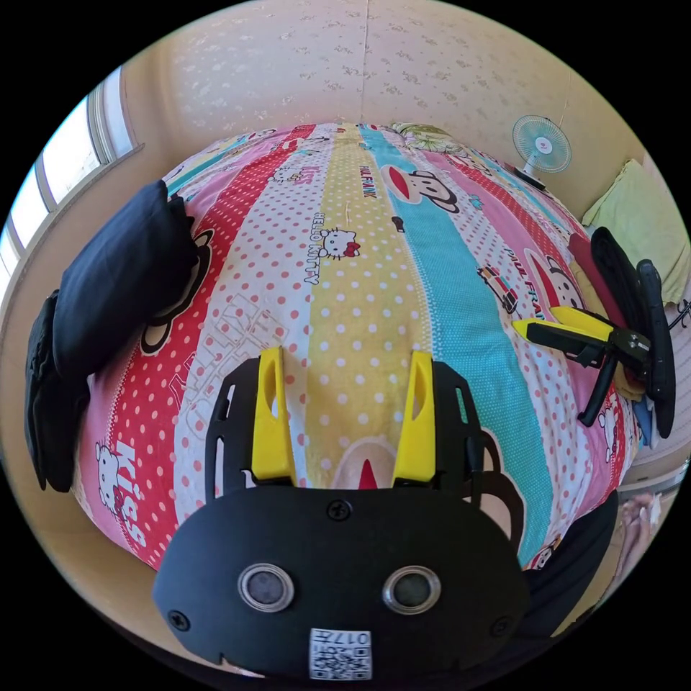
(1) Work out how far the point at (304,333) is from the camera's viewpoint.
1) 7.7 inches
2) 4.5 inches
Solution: 1) 7.7 inches
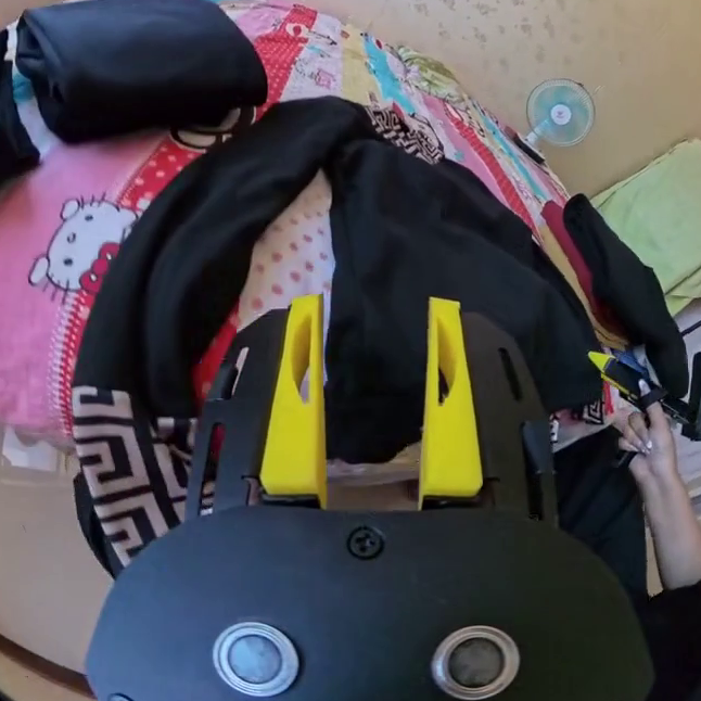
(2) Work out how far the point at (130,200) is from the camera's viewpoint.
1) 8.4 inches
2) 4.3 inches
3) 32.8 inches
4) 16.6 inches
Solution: 1) 8.4 inches
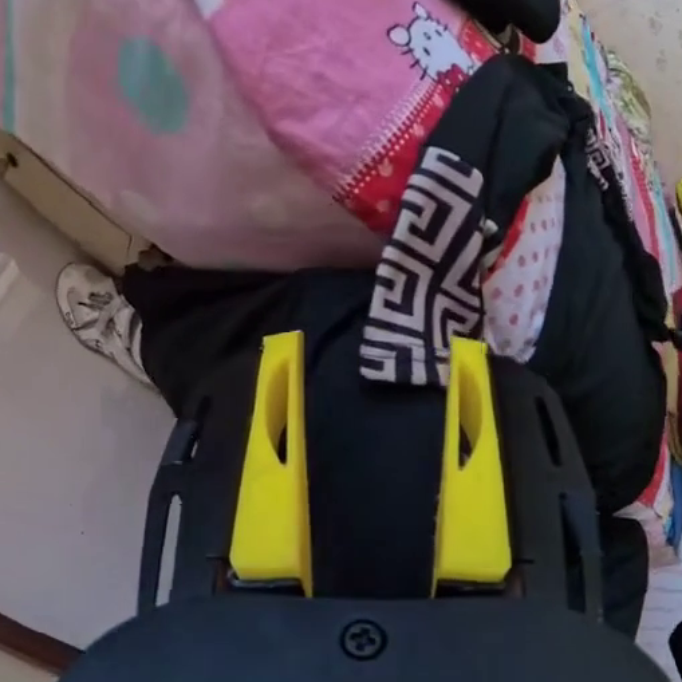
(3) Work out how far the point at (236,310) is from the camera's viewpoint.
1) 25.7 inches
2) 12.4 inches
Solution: 2) 12.4 inches
